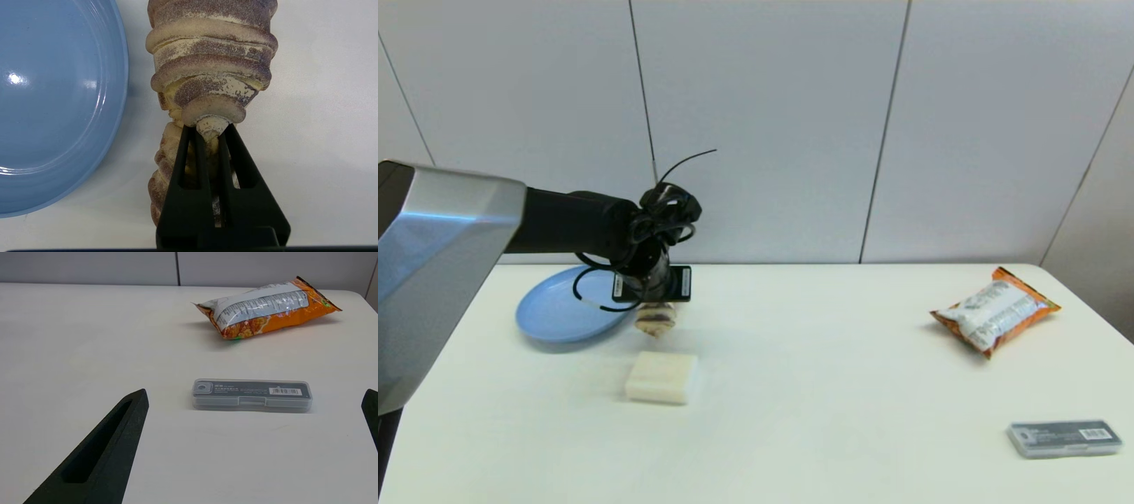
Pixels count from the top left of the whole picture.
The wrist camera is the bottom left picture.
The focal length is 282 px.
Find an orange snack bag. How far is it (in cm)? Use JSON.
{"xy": [267, 306], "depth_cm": 44.3}
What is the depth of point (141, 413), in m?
0.12
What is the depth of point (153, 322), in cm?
51.2
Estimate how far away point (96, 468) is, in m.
0.08
